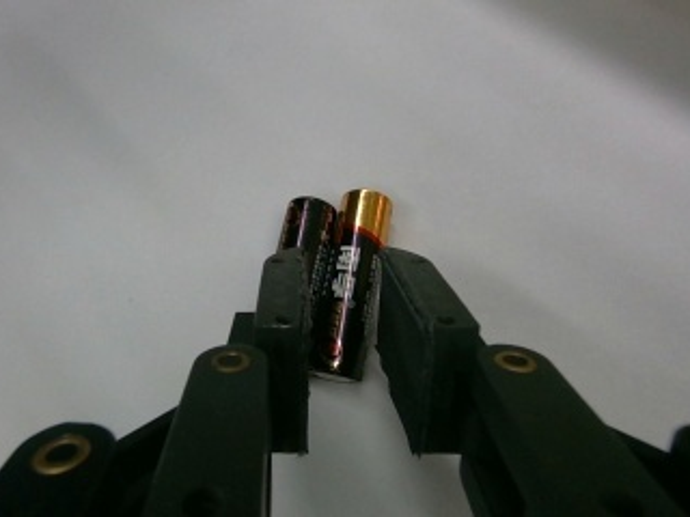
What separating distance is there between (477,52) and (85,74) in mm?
141

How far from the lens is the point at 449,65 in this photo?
0.154 meters

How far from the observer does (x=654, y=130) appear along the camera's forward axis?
0.458 ft

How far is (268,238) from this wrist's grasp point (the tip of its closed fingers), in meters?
0.033

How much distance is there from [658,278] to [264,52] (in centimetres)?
13.8

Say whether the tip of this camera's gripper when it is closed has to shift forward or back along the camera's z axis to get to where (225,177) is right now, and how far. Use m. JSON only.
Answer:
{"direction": "forward", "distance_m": 0.032}

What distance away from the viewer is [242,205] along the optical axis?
0.140 m

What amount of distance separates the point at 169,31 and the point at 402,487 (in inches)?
6.81

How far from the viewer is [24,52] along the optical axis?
0.176m

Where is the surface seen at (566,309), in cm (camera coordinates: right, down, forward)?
(5.4, 1.3, 12.1)

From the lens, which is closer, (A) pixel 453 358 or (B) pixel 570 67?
(A) pixel 453 358

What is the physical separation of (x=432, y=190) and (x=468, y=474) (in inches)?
3.27

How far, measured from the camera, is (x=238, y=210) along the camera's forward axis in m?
0.140

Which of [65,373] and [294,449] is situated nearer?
[294,449]

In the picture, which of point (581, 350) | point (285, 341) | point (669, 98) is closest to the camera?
point (285, 341)

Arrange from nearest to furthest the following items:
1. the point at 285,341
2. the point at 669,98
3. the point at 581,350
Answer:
the point at 285,341 < the point at 581,350 < the point at 669,98

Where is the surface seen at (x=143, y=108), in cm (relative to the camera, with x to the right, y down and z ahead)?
(-7.1, -5.3, 15.9)

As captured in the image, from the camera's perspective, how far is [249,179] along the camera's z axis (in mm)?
143

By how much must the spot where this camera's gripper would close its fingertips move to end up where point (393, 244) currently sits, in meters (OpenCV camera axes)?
(0.014, -0.010, 0.019)

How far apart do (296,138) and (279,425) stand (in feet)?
0.320

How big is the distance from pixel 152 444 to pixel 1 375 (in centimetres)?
9.3

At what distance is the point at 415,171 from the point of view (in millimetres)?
140

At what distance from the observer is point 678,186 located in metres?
0.132

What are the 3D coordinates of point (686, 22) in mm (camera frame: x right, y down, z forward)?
(105, -73, 153)

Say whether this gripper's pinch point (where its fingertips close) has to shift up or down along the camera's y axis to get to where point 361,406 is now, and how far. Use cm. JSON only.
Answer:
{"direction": "down", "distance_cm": 3.0}

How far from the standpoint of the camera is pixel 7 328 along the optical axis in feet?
0.425

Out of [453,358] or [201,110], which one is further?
[201,110]
